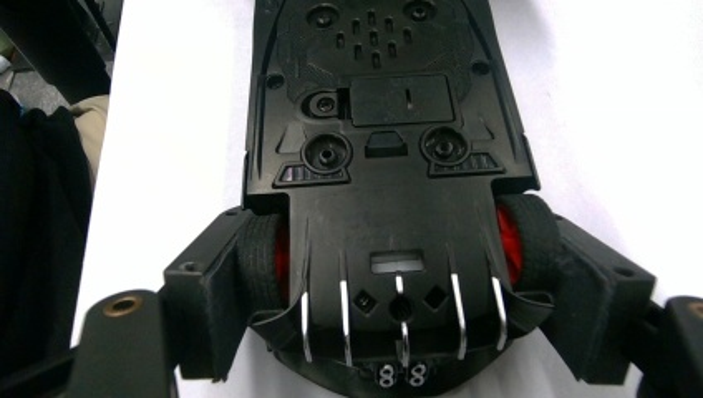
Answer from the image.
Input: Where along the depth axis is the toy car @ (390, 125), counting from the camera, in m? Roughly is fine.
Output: 0.08
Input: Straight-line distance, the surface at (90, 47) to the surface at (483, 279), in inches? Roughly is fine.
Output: 19
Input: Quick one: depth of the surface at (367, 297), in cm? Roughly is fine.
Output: 7
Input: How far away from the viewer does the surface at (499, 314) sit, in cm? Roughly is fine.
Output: 6
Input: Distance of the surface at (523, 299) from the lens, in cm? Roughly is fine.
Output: 7
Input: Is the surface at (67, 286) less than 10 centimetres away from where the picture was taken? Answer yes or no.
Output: No
